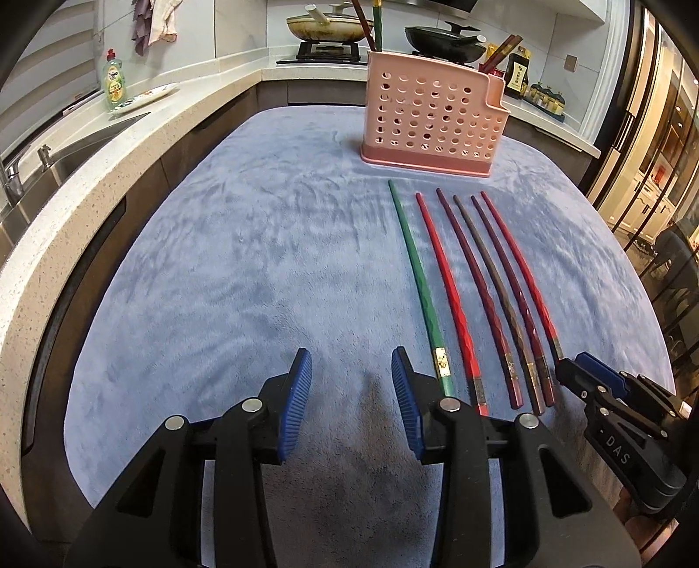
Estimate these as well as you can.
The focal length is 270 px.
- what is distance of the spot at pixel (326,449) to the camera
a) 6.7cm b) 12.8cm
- b
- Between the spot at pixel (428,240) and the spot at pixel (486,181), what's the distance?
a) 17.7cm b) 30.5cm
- a
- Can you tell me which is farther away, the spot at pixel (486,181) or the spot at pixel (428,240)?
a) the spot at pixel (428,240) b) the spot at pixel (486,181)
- b
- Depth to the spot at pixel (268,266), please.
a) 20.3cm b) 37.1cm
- a
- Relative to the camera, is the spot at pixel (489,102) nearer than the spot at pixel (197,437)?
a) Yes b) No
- b
